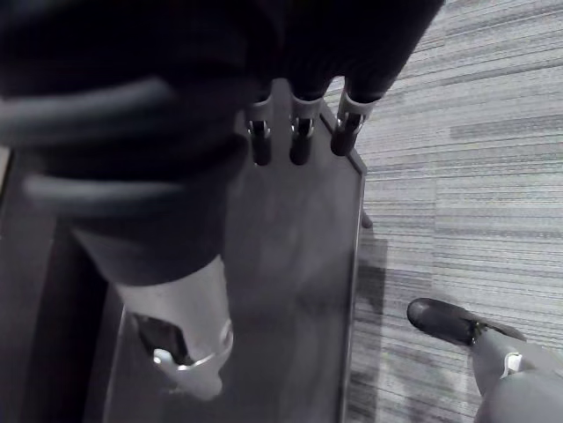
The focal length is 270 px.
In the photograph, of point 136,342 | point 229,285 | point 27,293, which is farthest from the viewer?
point 229,285

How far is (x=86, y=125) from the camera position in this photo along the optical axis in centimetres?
4.3

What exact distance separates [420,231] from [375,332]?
0.832 ft

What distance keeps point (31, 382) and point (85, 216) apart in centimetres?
6.0

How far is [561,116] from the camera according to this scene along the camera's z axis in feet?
1.703

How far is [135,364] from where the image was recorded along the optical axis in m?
0.101

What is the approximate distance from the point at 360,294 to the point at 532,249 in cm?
34.0

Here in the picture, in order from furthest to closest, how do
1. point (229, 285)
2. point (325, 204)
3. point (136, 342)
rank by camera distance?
1. point (325, 204)
2. point (229, 285)
3. point (136, 342)

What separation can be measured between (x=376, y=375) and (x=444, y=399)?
0.130 meters

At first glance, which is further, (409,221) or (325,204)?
(409,221)

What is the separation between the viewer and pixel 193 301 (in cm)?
6.9

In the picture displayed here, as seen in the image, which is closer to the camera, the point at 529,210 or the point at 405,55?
the point at 405,55

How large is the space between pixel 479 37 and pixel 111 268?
90.7 centimetres

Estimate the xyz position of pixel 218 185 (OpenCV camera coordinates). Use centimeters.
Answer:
(-1.3, -0.8, 6.2)

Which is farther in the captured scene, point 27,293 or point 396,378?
point 396,378

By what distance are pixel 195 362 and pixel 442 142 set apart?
0.727 m

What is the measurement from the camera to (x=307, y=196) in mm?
264

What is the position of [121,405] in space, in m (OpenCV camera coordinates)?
(-0.055, 0.067, 0.097)

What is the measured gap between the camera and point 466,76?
632mm

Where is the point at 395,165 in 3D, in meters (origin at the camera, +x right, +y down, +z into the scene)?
(0.307, -0.141, 0.674)

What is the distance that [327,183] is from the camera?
311 mm

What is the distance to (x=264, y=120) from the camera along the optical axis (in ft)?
0.497

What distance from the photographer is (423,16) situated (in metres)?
0.068
